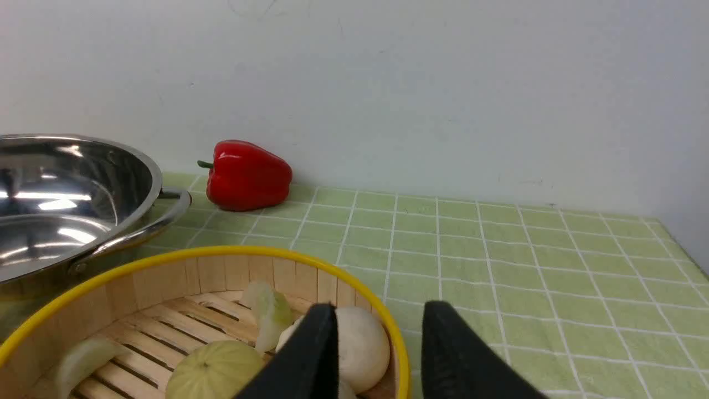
<question>What depth does the camera see the white bun at column 363, row 343 at?
(A) 287 mm (B) 82 mm (C) 153 mm</question>
<answer>(A) 287 mm</answer>
<question>How far apart, point to point, are the surface at column 504, row 119 and the white bun at column 363, row 343?
(A) 355 mm (B) 165 mm (C) 242 mm</question>
<answer>(A) 355 mm</answer>
<question>How far is the surface at column 435, row 97 away from the surface at column 474, row 267?
(A) 196 mm (B) 55 mm (C) 104 mm (D) 29 mm</question>
<answer>(A) 196 mm</answer>
<question>In this picture, how far from the camera is the surface at column 504, row 119?
(A) 998 mm (B) 555 mm</question>
<answer>(B) 555 mm</answer>
<question>I wonder if the surface at column 683, row 298 is further away from the camera than the surface at column 435, row 97.
(A) Yes (B) No</question>
<answer>(B) No</answer>
